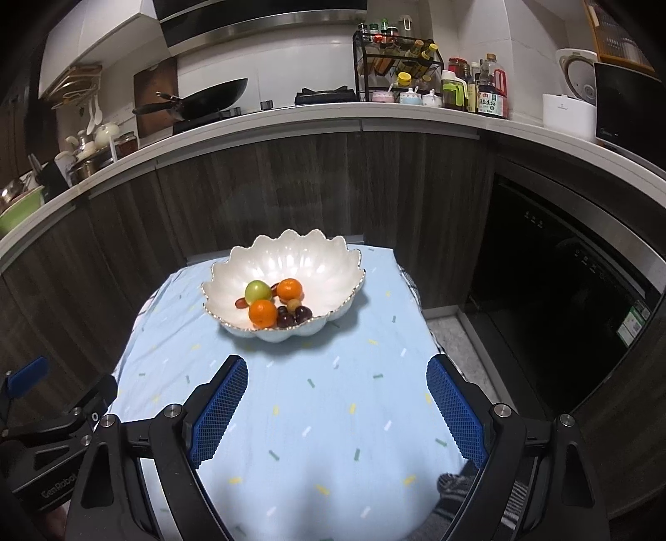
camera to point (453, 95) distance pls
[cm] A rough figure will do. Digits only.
66
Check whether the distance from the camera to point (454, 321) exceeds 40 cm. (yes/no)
Yes.
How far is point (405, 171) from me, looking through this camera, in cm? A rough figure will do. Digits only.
65
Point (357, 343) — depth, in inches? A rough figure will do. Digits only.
15
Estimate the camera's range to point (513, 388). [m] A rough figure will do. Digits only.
0.62
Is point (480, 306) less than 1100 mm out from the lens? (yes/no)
Yes.
